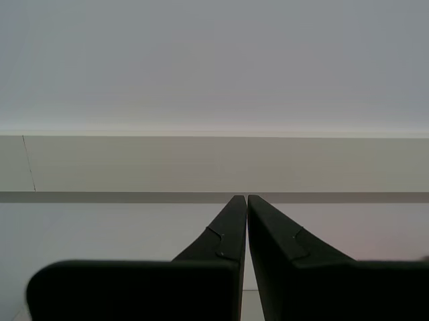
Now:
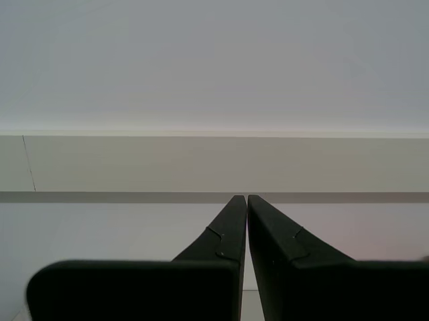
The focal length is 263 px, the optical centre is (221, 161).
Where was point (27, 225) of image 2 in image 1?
[27, 225]
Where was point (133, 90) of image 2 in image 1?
[133, 90]
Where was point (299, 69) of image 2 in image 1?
[300, 68]
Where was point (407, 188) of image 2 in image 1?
[408, 188]
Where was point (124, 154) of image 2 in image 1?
[124, 153]
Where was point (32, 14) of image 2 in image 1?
[32, 13]
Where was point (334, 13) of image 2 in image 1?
[335, 12]
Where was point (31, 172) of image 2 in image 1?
[30, 172]
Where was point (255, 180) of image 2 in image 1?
[256, 180]
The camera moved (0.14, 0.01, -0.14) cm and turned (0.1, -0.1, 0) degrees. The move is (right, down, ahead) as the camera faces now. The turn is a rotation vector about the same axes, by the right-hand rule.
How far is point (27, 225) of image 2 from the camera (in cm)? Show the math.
In image 1: (27, 225)
Lens distortion: small
Without the rotation = (27, 225) rotated by (-0.1, 0.1, 0) degrees = (28, 225)
Shift in x = 28 − 27 = 1 px, too small to triangulate
Estimated depth ≈ 50.6 cm
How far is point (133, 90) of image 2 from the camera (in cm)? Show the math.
In image 1: (133, 90)
Lens distortion: small
Without the rotation = (133, 90) rotated by (-0.1, 0.1, 0) degrees = (134, 91)
Shift in x = 134 − 133 = 1 px, too small to triangulate
Estimated depth ≈ 40.2 cm
